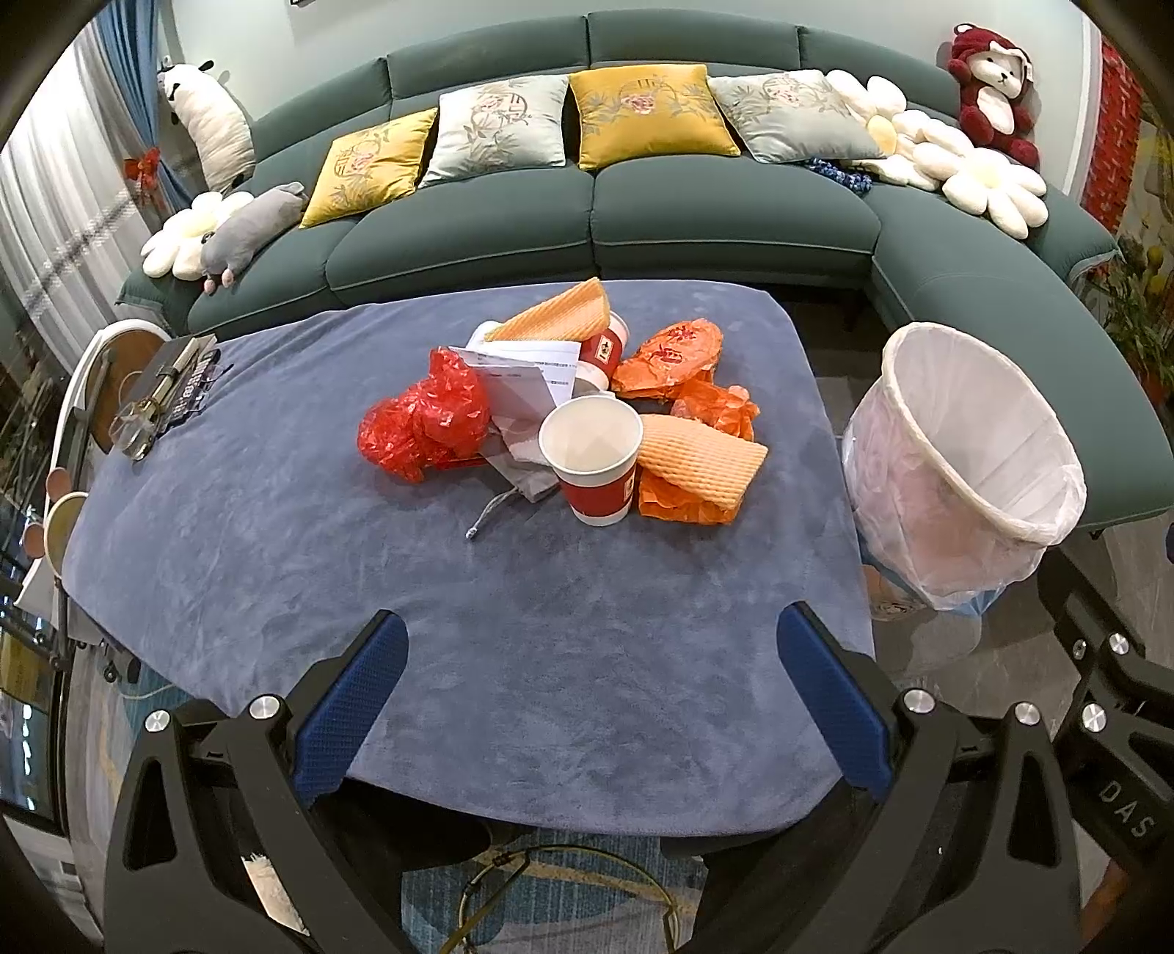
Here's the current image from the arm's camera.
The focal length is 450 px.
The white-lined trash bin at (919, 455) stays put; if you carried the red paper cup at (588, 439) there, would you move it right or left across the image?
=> Right
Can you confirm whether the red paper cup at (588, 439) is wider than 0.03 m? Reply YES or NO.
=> YES
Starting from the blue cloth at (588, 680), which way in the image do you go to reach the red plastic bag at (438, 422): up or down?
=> Up
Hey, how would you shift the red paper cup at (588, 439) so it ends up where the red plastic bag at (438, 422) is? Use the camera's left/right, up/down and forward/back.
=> Left by 0.116 m / up by 0.017 m / forward by 0.035 m
